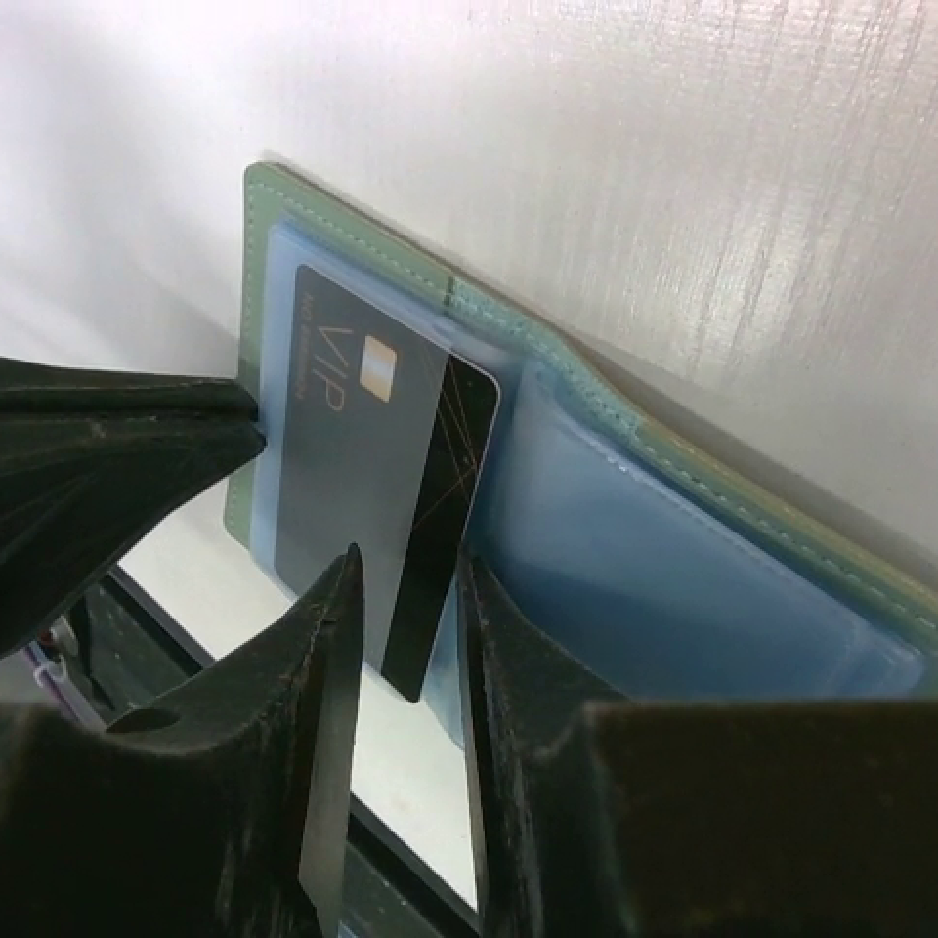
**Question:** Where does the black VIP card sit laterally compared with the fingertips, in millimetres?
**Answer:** left 4 millimeters

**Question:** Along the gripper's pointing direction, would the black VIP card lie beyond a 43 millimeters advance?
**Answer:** nope

